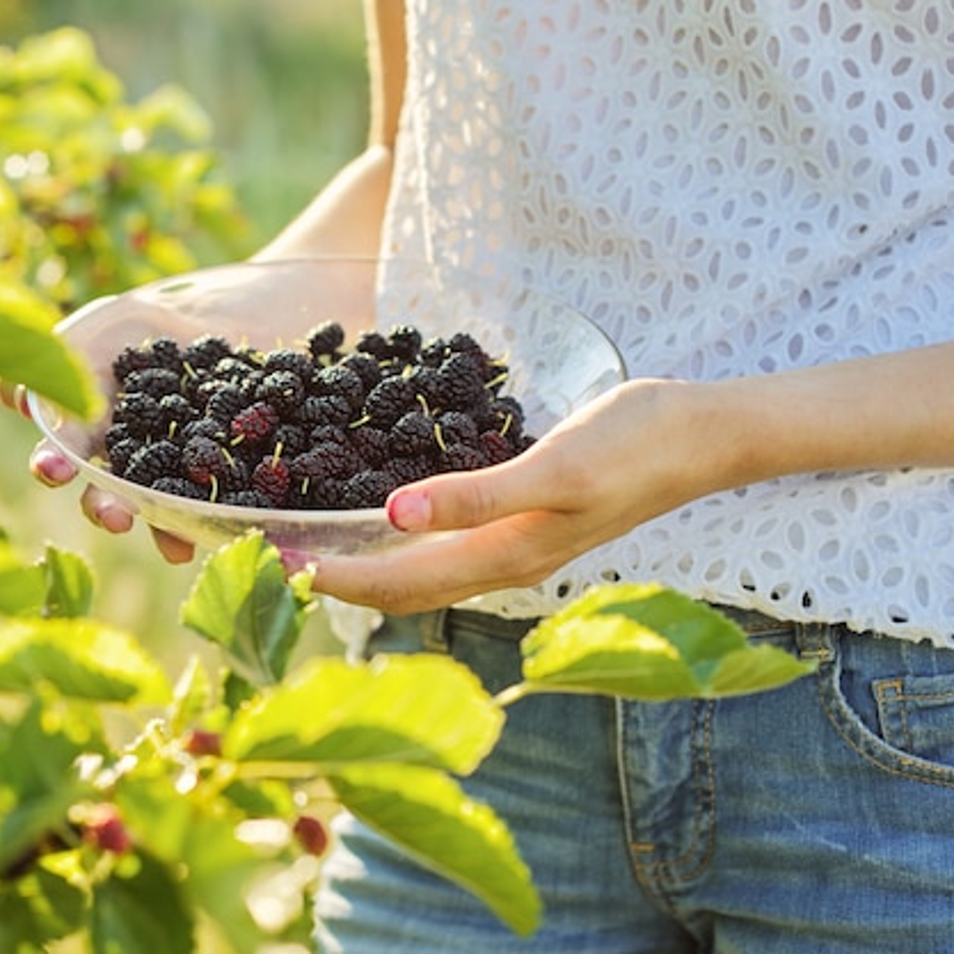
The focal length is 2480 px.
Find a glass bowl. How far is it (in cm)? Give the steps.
Location: (282, 319)
Opposite edges: (30, 406), (602, 337)
Size in pixels = √((602 - 30)² + (406 - 337)²) = 576 px
Real size ≈ 26.0 cm
Distance from the camera = focal length · real size / size in pixels = 2480 · 26.0 / 576 = 111.9 cm
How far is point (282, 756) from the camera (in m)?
0.683
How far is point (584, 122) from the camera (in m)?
1.052
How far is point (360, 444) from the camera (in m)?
1.055
